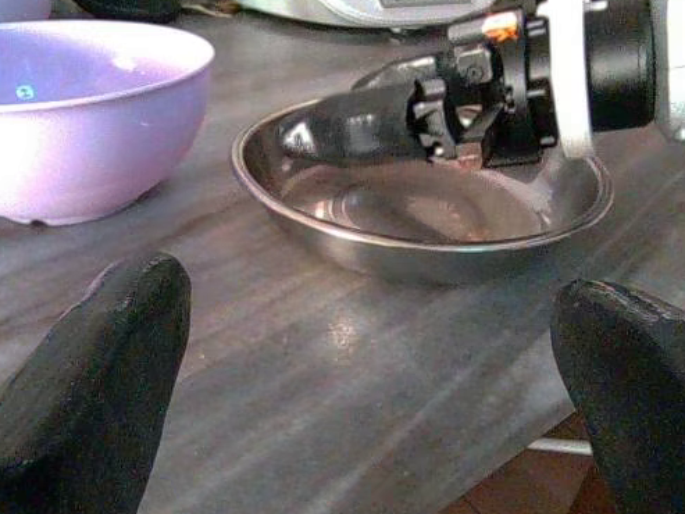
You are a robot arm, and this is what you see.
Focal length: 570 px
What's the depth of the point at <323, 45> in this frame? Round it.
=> approx. 53 centimetres
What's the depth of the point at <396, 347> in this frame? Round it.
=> approx. 18 centimetres
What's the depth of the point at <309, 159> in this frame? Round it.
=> approx. 25 centimetres
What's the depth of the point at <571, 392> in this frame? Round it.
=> approx. 10 centimetres
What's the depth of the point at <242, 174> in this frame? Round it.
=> approx. 21 centimetres
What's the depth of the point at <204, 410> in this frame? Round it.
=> approx. 15 centimetres
